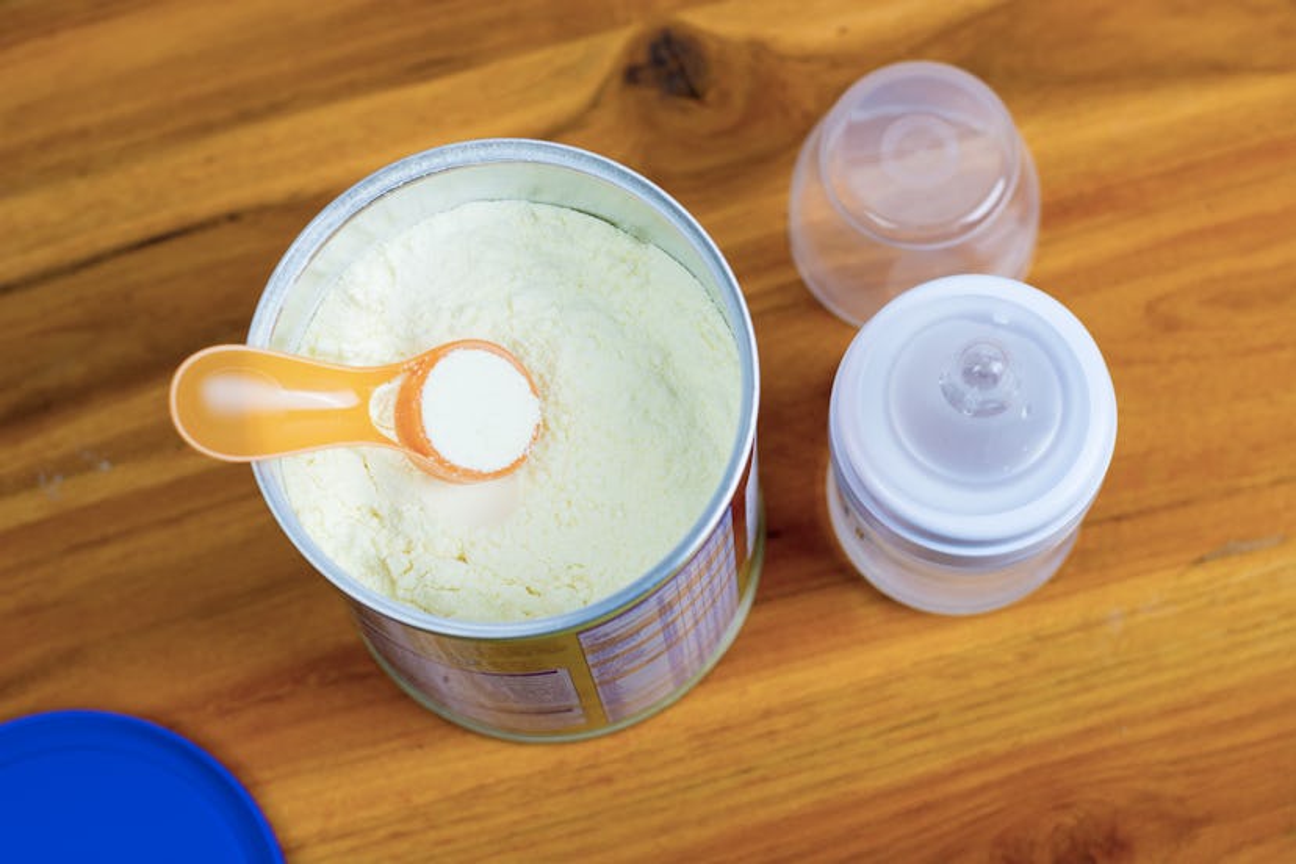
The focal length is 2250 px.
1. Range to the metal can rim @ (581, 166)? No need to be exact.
18 inches.
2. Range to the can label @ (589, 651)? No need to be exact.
18 inches.
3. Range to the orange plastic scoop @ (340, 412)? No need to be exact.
18 inches.
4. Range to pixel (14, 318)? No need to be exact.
22 inches.
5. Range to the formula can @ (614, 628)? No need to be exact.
17 inches.
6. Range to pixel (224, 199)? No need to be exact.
22 inches.
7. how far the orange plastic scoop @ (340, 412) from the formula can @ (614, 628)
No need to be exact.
3 inches.
